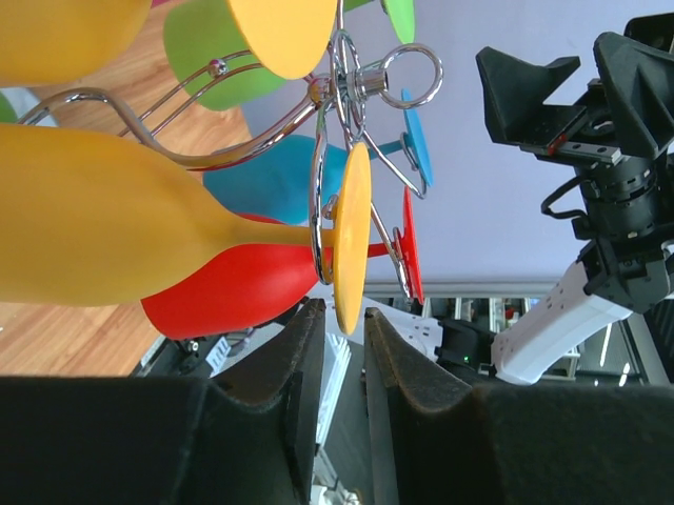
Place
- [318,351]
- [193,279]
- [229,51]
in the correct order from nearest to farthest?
[318,351], [193,279], [229,51]

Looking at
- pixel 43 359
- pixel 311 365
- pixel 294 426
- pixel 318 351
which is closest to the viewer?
pixel 294 426

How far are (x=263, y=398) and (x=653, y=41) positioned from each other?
42.6 cm

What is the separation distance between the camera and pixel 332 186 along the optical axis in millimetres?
322

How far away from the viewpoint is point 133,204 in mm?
161

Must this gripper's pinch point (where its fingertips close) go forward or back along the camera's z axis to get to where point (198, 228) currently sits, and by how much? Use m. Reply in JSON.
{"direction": "forward", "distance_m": 0.021}

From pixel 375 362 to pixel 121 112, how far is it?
0.272 meters

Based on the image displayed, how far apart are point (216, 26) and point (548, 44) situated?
1.609 feet

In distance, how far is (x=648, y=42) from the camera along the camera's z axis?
0.335 m

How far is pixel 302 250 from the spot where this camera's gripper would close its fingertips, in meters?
0.112

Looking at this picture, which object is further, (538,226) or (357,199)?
(538,226)

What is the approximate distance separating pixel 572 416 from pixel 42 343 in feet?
1.499

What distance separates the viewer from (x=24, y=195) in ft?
0.499

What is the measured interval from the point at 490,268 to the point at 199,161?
2.296 ft

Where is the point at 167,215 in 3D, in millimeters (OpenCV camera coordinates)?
(-71, -17, 166)

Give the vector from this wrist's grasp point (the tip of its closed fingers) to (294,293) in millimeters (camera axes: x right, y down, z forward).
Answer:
(-31, 5, 115)

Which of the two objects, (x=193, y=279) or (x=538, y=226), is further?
(x=538, y=226)

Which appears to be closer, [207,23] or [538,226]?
[207,23]

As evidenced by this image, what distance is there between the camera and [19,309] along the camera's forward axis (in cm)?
35.7

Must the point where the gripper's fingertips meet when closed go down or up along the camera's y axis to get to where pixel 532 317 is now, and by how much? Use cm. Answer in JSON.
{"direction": "down", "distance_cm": 5.6}

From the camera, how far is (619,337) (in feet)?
11.162

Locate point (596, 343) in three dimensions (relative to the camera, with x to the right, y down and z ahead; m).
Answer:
(2.137, 0.738, 3.437)

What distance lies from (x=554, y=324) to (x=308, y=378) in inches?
17.56

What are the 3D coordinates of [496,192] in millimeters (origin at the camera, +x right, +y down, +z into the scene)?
(268, -113, 719)

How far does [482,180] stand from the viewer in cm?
71.1

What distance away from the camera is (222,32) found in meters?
0.283

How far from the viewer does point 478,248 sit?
79.7 cm
